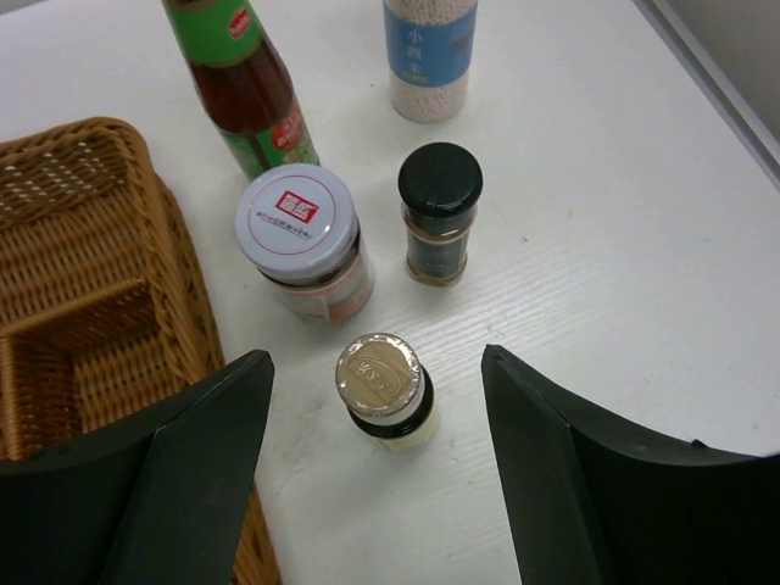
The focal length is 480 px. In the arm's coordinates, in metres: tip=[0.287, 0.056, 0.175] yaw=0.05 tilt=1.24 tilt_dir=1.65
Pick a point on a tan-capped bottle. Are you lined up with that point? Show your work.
Tan-capped bottle: at (383, 389)
Going straight down, the gripper lands at: (382, 370)
Gap right in the image: about 0.000 m
Gap up in the image: about -0.006 m
Image right, in the arm's axes = (cos(yaw), sin(yaw)) = (cos(0.05), sin(0.05)) = (0.999, 0.050)
Image up, in the arm's axes = (-sin(yaw), cos(yaw)) = (-0.050, 0.999)
Move = gap right * image right + gap up * image up = 0.000 * (0.999, 0.050) + (-0.006) * (-0.050, 0.999) = (0.000, -0.006) m
Target = tip + move = (0.287, 0.056) + (0.000, -0.006) = (0.287, 0.050) m
Distance to move = sqrt(0.000^2 + (-0.006)^2) = 0.006 m
Lined up (within 0.02 m)? 0.006 < 0.02, so yes
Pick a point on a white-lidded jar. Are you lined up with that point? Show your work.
White-lidded jar: at (299, 238)
Going straight down, the gripper lands at: (382, 370)
Gap right in the image: about -0.045 m
Gap up in the image: about 0.076 m
Image right, in the arm's axes = (cos(yaw), sin(yaw)) = (cos(0.05), sin(0.05)) = (0.999, 0.050)
Image up, in the arm's axes = (-sin(yaw), cos(yaw)) = (-0.050, 0.999)
Move = gap right * image right + gap up * image up = -0.045 * (0.999, 0.050) + 0.076 * (-0.050, 0.999) = (-0.049, 0.074) m
Target = tip + move = (0.287, 0.056) + (-0.049, 0.074) = (0.238, 0.130) m
Distance to move = sqrt((-0.049)^2 + 0.074^2) = 0.089 m
Lined up (within 0.02 m)? 0.089 >= 0.02, so no
